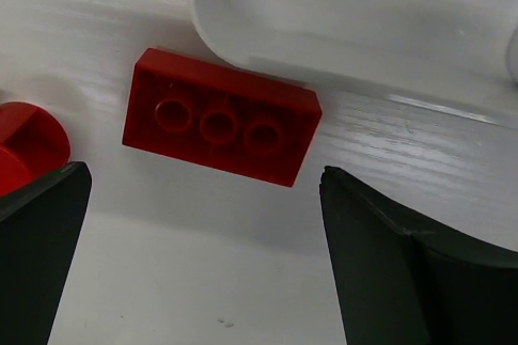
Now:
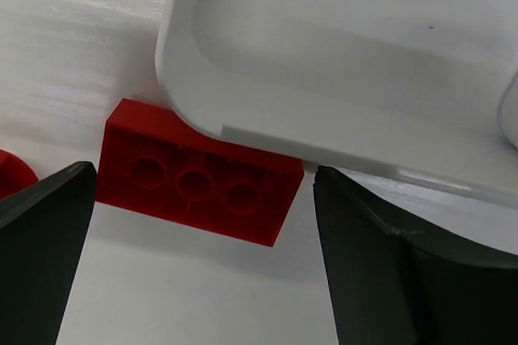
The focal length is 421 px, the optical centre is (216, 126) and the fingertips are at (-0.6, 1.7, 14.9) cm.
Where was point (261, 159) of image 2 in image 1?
[282, 98]
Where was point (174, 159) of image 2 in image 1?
[199, 102]
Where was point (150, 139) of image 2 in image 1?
[176, 82]
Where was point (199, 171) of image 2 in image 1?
[223, 113]
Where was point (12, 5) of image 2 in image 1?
out of view
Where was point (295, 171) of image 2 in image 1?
[313, 110]
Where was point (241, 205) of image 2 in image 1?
[263, 146]
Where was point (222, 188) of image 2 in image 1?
[245, 129]
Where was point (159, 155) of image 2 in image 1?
[185, 98]
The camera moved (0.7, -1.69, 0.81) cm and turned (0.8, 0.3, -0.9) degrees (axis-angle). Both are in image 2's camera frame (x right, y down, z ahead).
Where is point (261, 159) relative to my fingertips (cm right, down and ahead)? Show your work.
Match in image 1: (282, 98)
Lens distortion: small
Without the rotation = (282, 98) rotated by (-0.8, -0.3, 0.9) degrees = (280, 105)
Shift in y = 105 − 159 = -54 px
Pixels from centre = 105 − 126 = -21 px
Depth = (focal length × move down − pixels from centre × move ahead) / shift = (421 × (-1.69) − (-21) × 0.81) / (-54) = (-711.49 − (-17.01)) / (-54) = -694.48 / (-54) = 12.9 cm
Right of the camera = (x − centre x) × depth / focal length = (261 − 216) × 12.9 / 421 = 1.4 cm
Down from the camera = (y − centre y) × depth / focal length = (159 − 126) × 12.9 / 421 = 1.0 cm
From the fingertips = (right, down, depth) − fingertips = (1.4, 1.0, 12.9) − (-0.6, 1.7, 14.9) = (2.0, -0.7, -2.0) cm
Between the fingers? no
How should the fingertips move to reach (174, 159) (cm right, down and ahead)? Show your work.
Match in image 1: (199, 102)
Lens distortion: small
Without the rotation = (199, 102) rotated by (-0.8, -0.3, 0.9) degrees = (197, 108)
Shift in y = 108 − 159 = -51 px
Pixels from centre = 108 − 126 = -18 px
Depth = (focal length × move down − pixels from centre × move ahead) / shift = (421 × (-1.69) − (-18) × 0.81) / (-51) = (-711.49 − (-14.58)) / (-51) = -696.91 / (-51) = 13.7 cm
Right of the camera = (x − centre x) × depth / focal length = (174 − 216) × 13.7 / 421 = -1.4 cm
Down from the camera = (y − centre y) × depth / focal length = (159 − 126) × 13.7 / 421 = 1.1 cm
From the fingertips = (right, down, depth) − fingertips = (-1.4, 1.1, 13.7) − (-0.6, 1.7, 14.9) = (-0.8, -0.6, -1.2) cm
Between the fingers? maybe
